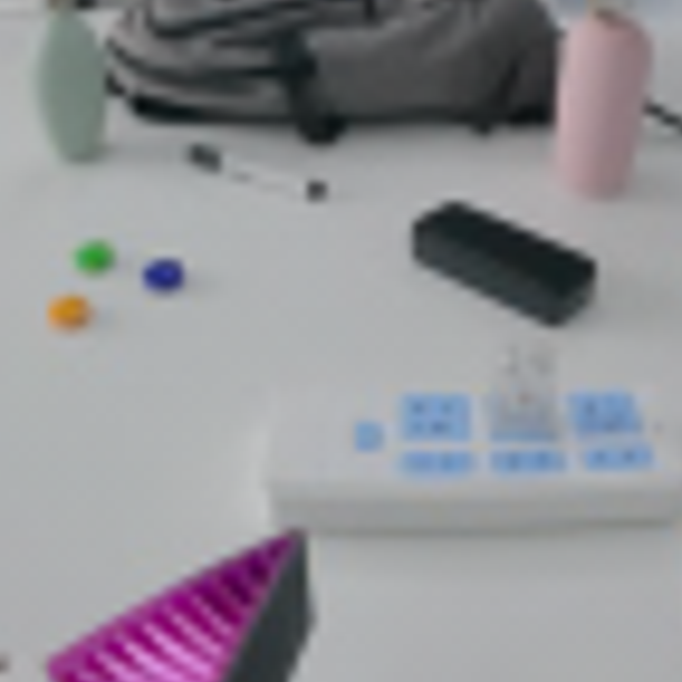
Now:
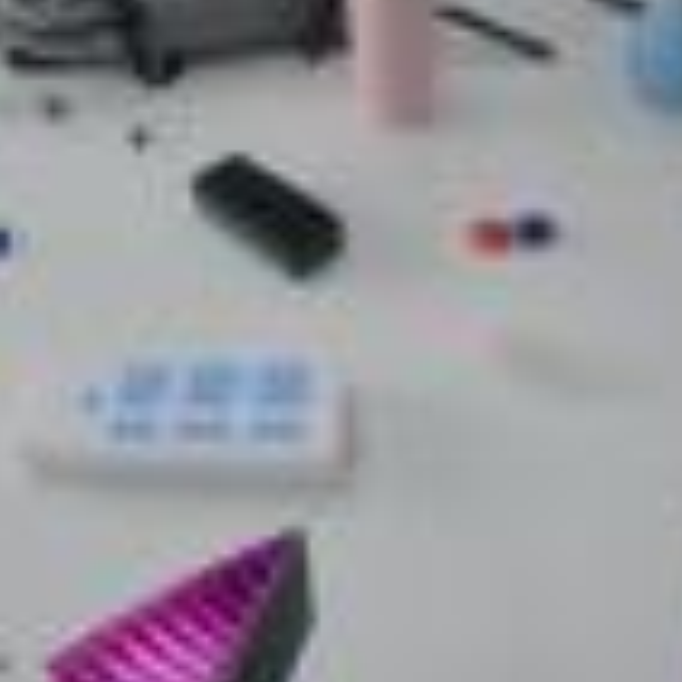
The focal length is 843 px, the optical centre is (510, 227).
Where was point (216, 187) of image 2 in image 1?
[443, 231]
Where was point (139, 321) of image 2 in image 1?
[378, 362]
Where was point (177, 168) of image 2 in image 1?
[371, 219]
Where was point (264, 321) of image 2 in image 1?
[528, 364]
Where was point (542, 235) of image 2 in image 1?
out of view
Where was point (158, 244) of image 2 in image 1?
[375, 289]
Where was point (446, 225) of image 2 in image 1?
out of view
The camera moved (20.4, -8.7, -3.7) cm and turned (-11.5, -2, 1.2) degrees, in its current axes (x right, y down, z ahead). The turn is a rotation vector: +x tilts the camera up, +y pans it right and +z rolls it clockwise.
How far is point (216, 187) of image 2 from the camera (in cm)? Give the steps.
In image 1: (443, 231)
Lens distortion: too large to triangulate
Estimated depth ≈ 63.3 cm
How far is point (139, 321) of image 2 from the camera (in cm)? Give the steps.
In image 1: (378, 362)
Lens distortion: too large to triangulate
Estimated depth ≈ 56.2 cm
